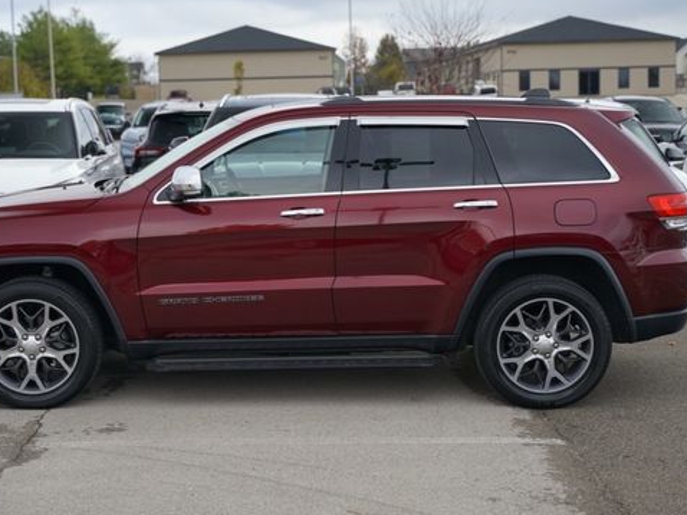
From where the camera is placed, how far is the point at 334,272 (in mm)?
7408

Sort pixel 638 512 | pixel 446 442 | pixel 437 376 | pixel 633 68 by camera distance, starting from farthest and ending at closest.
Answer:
pixel 633 68, pixel 437 376, pixel 446 442, pixel 638 512

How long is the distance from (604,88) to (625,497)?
2706 inches

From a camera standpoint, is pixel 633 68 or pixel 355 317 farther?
pixel 633 68

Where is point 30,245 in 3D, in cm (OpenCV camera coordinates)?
(-187, -7, 740)

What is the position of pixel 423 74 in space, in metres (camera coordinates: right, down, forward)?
(2.58, -5.94, 40.48)

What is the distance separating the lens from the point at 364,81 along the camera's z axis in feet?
200

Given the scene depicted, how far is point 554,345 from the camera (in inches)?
296

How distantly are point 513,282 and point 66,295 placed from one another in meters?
2.68

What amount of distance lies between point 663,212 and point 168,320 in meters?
3.02

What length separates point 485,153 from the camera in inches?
299

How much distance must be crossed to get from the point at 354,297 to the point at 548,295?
115 cm

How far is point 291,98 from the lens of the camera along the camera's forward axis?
13.9 meters

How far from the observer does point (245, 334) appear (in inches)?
294

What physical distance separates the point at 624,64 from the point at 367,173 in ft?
222

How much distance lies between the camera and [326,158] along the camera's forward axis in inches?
298

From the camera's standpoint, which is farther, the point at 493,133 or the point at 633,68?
the point at 633,68

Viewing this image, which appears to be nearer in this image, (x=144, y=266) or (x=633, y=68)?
(x=144, y=266)

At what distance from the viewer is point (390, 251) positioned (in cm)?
740

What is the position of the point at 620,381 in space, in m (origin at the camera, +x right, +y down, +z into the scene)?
(1.83, 0.82, 8.32)

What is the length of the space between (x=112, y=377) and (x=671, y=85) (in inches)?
2713

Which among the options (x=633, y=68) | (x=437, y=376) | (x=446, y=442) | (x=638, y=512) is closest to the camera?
(x=638, y=512)

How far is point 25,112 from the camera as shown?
12976 mm
